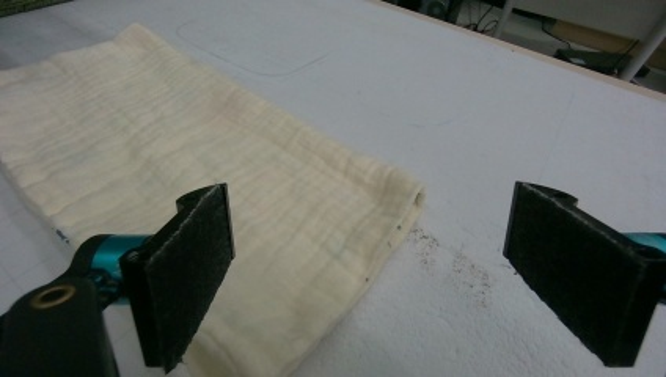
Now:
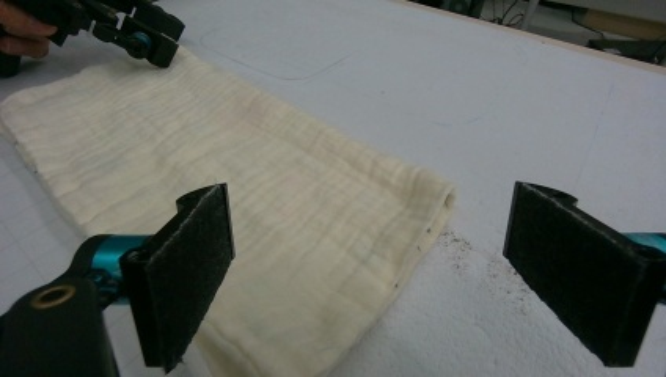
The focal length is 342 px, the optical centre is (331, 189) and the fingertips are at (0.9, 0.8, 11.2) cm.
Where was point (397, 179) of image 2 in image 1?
[370, 178]
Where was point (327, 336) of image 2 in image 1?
[299, 327]
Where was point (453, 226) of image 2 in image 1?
[422, 224]
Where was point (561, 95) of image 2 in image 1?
[527, 101]
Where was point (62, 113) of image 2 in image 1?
[27, 101]
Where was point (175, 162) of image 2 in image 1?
[149, 155]
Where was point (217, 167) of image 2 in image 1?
[193, 161]
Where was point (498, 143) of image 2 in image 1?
[467, 145]
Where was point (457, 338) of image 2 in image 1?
[423, 329]
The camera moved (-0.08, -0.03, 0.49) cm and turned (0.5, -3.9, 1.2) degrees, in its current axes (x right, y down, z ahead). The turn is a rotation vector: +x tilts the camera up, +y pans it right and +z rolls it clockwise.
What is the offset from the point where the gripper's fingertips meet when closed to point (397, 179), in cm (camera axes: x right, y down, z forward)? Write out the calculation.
Same point in image 1: (370, 178)
Lens distortion: small
Corrected for the turn = (370, 178) rotated by (-0.5, 3.9, -1.2) degrees = (394, 180)
Shift in x = 394 - 397 = -3 px, too small to triangulate
Depth ≈ 20.3 cm
Right of the camera = (x - centre x) * depth / focal length = (397 - 331) * 20.3 / 342 = 3.9 cm
Down from the camera = (y - centre y) * depth / focal length = (179 - 189) * 20.3 / 342 = -0.6 cm
Offset = (right, down, depth) - fingertips = (3.9, -0.6, 20.3) - (0.9, 0.8, 11.2) = (3.0, -1.4, 9.1) cm
Is that point where the fingertips would close? no
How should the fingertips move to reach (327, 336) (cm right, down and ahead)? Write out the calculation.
Same point in image 1: (299, 327)
Lens distortion: small
Corrected for the turn = (299, 327) rotated by (-0.5, 3.9, -1.2) degrees = (325, 330)
Shift in y = 330 - 336 = -6 px, too small to triangulate
Depth ≈ 14.0 cm
Right of the camera = (x - centre x) * depth / focal length = (327 - 331) * 14.0 / 342 = -0.2 cm
Down from the camera = (y - centre y) * depth / focal length = (336 - 189) * 14.0 / 342 = 6.0 cm
Offset = (right, down, depth) - fingertips = (-0.2, 6.0, 14.0) - (0.9, 0.8, 11.2) = (-1.1, 5.2, 2.8) cm
Is that point where the fingertips would close? no
